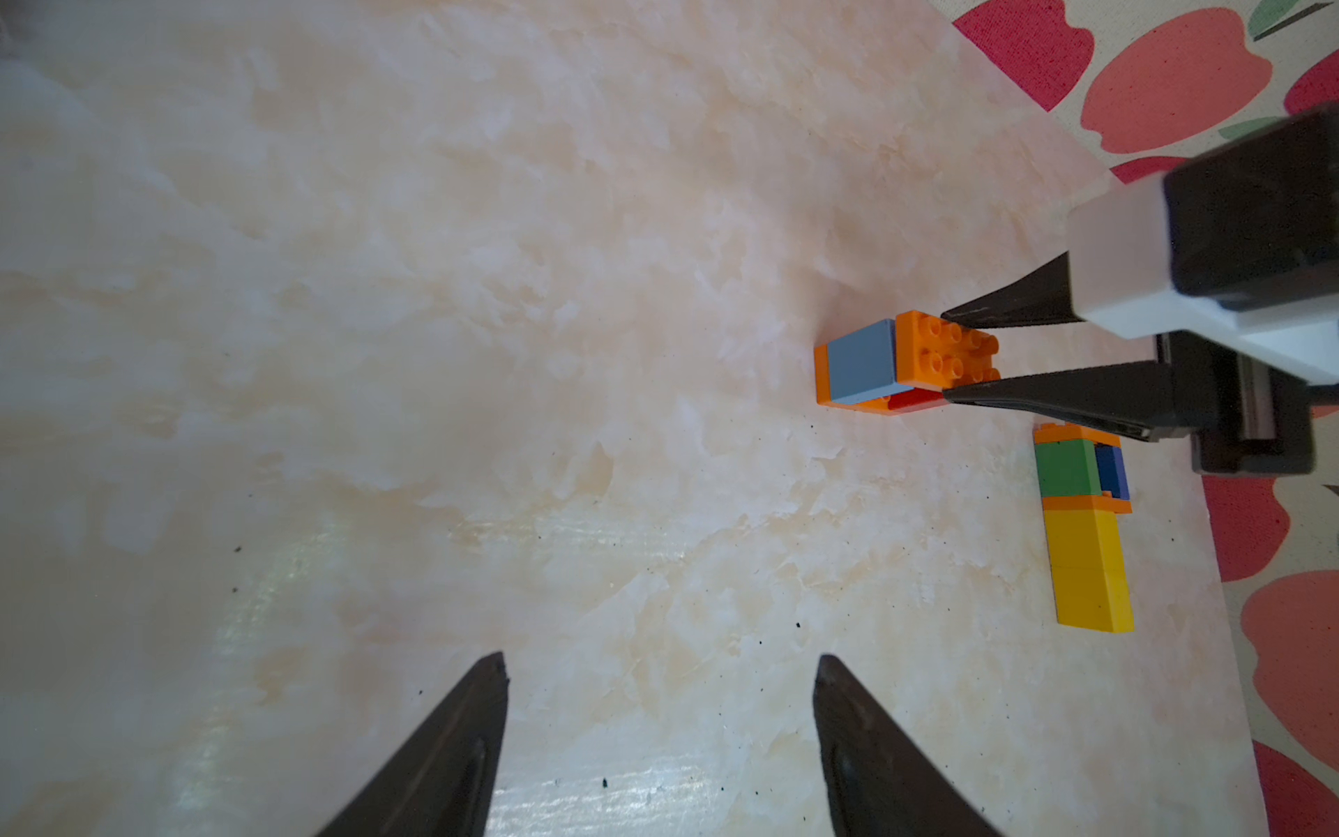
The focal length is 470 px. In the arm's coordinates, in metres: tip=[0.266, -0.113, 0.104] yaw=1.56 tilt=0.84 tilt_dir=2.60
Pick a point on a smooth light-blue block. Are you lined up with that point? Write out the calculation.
Smooth light-blue block: at (859, 360)
Going straight down, the gripper lands at: (539, 607)
Gap right in the image ≈ 0.149 m
Gap up in the image ≈ 0.104 m
Image right, in the arm's axes = (cos(yaw), sin(yaw)) = (cos(1.56), sin(1.56)) = (0.011, 1.000)
Image up, in the arm's axes = (-sin(yaw), cos(yaw)) = (-1.000, 0.011)
Move = gap right × image right + gap up × image up = 0.149 × (0.011, 1.000) + 0.104 × (-1.000, 0.011) = (-0.102, 0.150) m
Goal = tip + move = (0.266, -0.113) + (-0.102, 0.150) = (0.164, 0.037) m
Distance to move = √((-0.102)² + 0.150²) = 0.181 m
Lined up (within 0.02 m)? 0.181 ≥ 0.02, so no
